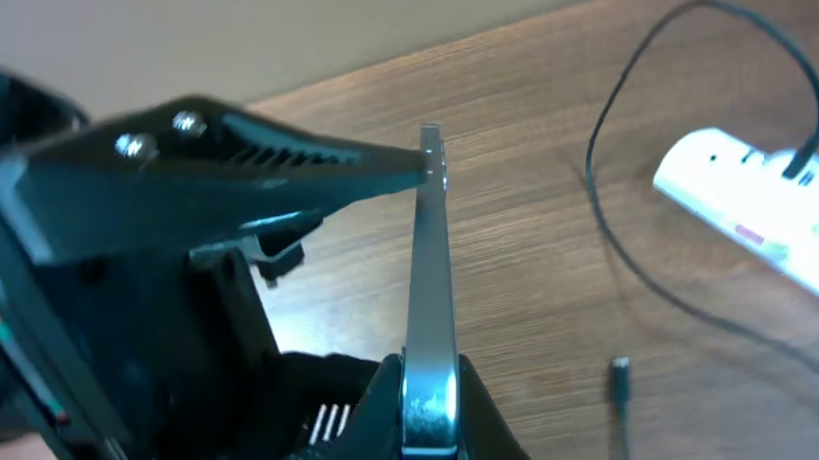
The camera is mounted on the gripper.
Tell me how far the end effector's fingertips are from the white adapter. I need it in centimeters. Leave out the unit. 30.7
